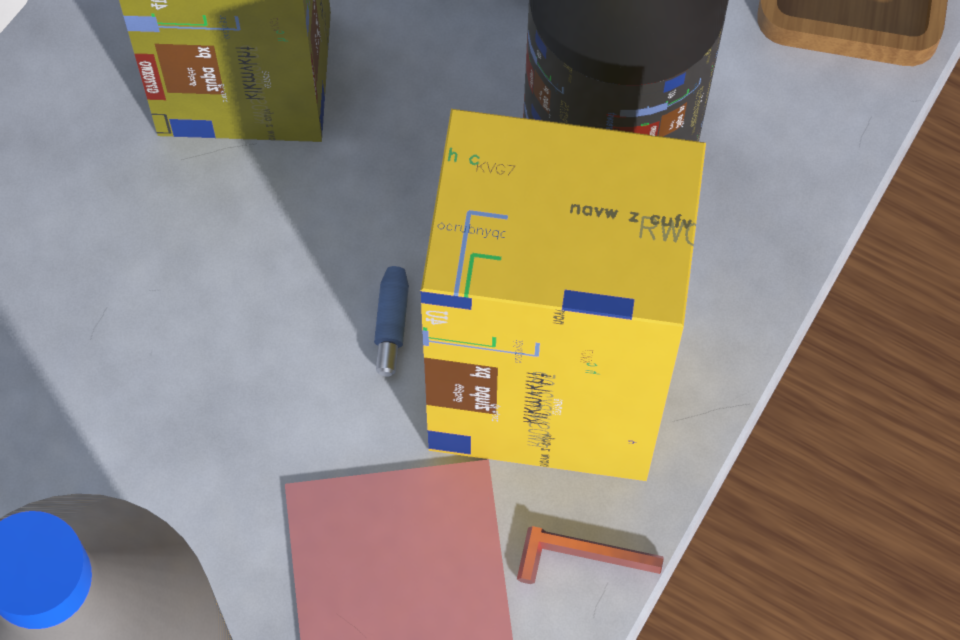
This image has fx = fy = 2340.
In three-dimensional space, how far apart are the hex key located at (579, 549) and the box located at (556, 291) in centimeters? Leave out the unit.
18.2

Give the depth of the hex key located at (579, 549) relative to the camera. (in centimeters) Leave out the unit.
96.8

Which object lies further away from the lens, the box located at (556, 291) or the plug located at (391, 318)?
plug

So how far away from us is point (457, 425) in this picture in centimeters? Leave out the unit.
95.2

